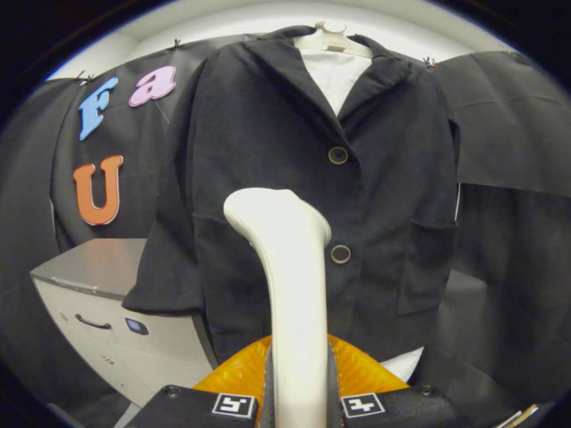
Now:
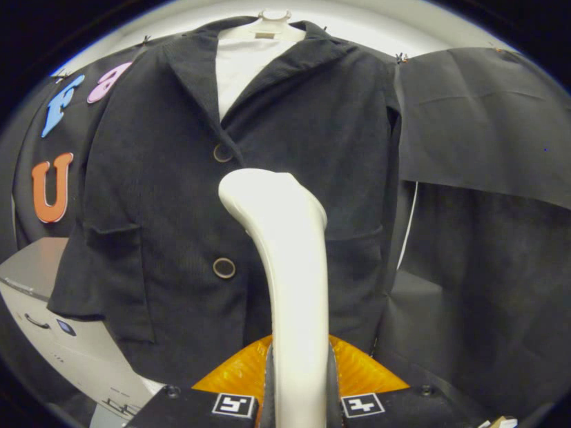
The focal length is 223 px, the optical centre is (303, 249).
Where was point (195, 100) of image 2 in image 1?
[316, 105]
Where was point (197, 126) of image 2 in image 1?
[309, 130]
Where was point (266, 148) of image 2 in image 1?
[371, 154]
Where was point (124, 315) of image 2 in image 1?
[231, 306]
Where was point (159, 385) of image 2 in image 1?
hidden
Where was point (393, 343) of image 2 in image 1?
[440, 337]
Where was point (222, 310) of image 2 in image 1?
[335, 295]
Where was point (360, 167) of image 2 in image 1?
[438, 173]
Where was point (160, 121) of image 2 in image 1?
[274, 121]
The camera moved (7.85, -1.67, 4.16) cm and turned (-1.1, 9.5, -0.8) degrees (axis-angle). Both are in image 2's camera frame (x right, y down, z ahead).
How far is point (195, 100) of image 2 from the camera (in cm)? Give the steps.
Match in image 1: (316, 105)
Lens distortion: too large to triangulate
Estimated depth ~ 13.1 cm
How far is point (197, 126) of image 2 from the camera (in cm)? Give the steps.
Match in image 1: (309, 130)
Lens distortion: too large to triangulate
Estimated depth ~ 15.5 cm
